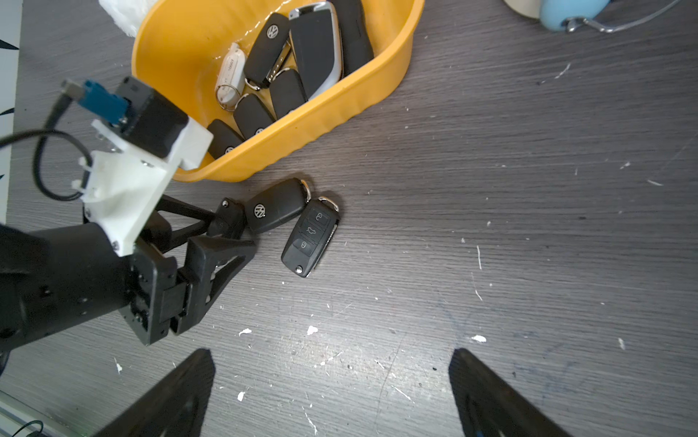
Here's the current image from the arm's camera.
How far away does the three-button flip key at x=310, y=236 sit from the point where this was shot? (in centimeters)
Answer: 21.4cm
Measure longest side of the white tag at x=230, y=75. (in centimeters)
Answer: 5.8cm
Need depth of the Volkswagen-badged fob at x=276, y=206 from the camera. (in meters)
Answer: 0.228m
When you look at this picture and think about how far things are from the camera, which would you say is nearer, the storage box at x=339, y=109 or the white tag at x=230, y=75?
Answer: the storage box
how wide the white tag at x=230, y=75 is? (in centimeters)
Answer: 3.0cm
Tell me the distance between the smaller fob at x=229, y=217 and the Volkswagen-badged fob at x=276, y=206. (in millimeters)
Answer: 51mm
